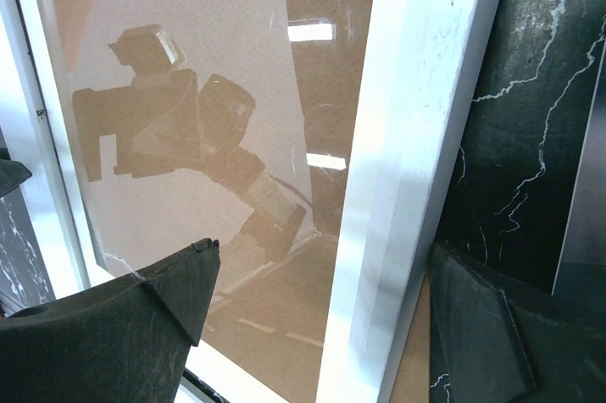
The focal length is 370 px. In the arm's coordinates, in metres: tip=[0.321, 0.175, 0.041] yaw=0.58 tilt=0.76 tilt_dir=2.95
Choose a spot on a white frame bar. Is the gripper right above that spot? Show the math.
White frame bar: at (5, 60)
Spot straight below the gripper: (342, 232)
Gap right in the picture: about -0.295 m
Gap up in the picture: about 0.070 m
Picture right, in the arm's axes = (cos(yaw), sin(yaw)) = (cos(0.58), sin(0.58)) = (0.836, 0.548)
Picture up, in the arm's axes = (-sin(yaw), cos(yaw)) = (-0.548, 0.836)
Move = gap right * picture right + gap up * picture up = -0.295 * (0.836, 0.548) + 0.070 * (-0.548, 0.836) = (-0.285, -0.103) m
Target = tip + move = (0.321, 0.175) + (-0.285, -0.103) = (0.036, 0.072) m
Distance to move = sqrt((-0.285)^2 + (-0.103)^2) = 0.303 m
Lined up (within 0.02 m)? 0.303 >= 0.02, so no
